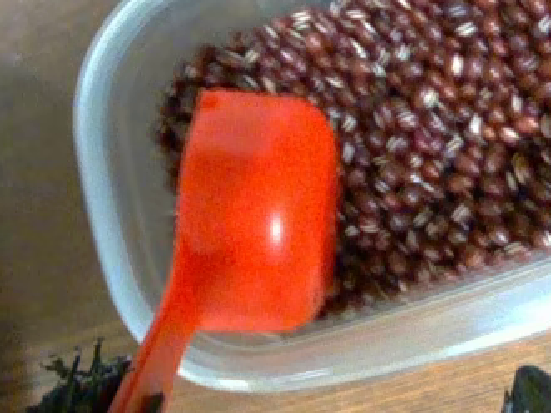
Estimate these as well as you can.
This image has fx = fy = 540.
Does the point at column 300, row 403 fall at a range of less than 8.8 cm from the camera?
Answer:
no
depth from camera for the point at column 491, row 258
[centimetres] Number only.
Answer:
14.5
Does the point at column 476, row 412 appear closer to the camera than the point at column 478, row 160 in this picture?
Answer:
no
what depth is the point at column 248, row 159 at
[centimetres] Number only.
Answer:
12.7
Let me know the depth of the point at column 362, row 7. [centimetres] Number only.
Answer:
15.8
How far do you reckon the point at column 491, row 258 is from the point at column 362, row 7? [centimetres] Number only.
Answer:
8.2
